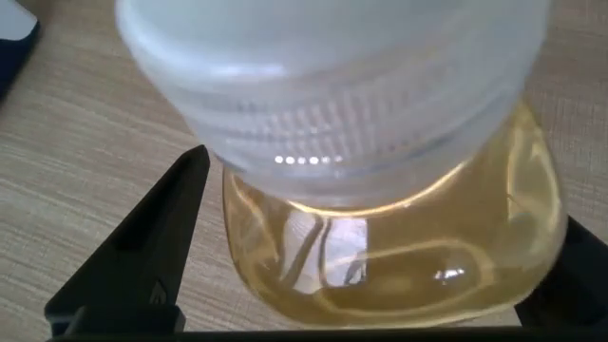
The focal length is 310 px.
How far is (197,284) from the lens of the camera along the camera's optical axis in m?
0.20

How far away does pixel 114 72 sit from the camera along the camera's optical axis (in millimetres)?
250

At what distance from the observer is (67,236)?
209 millimetres

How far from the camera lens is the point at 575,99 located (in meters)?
0.22

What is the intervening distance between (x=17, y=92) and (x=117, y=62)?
82mm

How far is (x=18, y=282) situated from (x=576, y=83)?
40.8 centimetres

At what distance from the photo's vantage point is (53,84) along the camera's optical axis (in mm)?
249

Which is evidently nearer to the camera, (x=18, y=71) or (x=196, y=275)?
(x=196, y=275)

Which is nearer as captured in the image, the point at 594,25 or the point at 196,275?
the point at 196,275

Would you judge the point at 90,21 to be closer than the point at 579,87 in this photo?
No

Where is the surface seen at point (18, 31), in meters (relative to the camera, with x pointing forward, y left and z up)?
(0.246, 0.228, 0.110)

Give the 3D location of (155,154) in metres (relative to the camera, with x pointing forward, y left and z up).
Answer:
(0.225, 0.108, 0.011)

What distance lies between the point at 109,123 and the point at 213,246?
0.420 feet

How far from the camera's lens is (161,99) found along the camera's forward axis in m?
0.24

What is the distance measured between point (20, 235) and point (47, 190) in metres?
0.03

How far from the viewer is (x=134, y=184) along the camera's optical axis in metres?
0.22

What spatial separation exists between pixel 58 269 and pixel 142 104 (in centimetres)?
12.7

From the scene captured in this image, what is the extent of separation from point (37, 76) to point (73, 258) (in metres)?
0.16

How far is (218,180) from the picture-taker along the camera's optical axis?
209 millimetres

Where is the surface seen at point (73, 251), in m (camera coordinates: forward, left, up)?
(0.205, 0.154, -0.055)

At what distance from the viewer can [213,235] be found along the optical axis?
0.20 meters
